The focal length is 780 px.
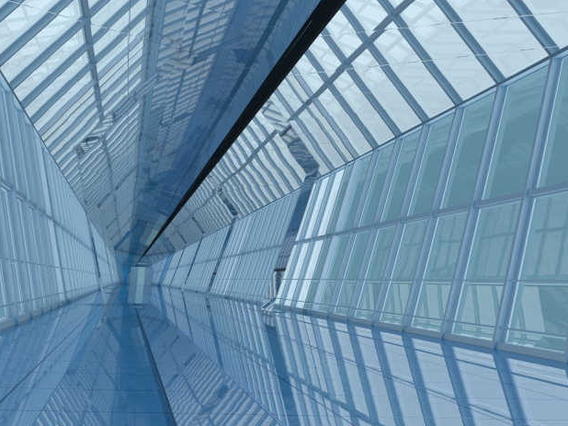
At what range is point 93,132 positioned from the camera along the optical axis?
1963 cm

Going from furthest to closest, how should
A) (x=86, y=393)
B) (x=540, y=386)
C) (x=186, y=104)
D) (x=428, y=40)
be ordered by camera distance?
(x=186, y=104) → (x=428, y=40) → (x=540, y=386) → (x=86, y=393)

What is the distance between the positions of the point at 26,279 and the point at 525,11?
32.7ft

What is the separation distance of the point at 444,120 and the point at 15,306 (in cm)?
2864

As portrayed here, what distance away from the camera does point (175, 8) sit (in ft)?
30.2

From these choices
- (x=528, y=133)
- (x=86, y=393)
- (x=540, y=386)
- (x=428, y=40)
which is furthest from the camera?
(x=528, y=133)

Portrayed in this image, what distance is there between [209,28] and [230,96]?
3.22 meters

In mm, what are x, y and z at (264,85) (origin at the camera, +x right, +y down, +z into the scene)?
(-310, -1976, 12196)

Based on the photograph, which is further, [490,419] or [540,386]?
[540,386]

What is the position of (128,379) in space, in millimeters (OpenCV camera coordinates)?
(-1198, 1217, 6526)

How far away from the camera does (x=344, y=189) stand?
139 feet

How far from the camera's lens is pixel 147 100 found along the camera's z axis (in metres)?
14.6

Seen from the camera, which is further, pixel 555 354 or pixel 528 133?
pixel 528 133

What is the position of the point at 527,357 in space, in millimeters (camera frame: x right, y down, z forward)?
(3071, 1728, 10725)

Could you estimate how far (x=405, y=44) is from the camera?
10.3 meters

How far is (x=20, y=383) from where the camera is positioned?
19.8 feet

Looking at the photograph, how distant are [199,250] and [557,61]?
5075cm

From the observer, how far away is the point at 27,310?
48.4 ft

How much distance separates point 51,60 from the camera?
13258 mm

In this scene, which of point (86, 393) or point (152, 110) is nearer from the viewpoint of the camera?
point (86, 393)

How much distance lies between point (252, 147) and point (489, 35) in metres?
8.54

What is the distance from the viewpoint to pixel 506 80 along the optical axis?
564 inches

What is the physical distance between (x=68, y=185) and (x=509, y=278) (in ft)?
48.4
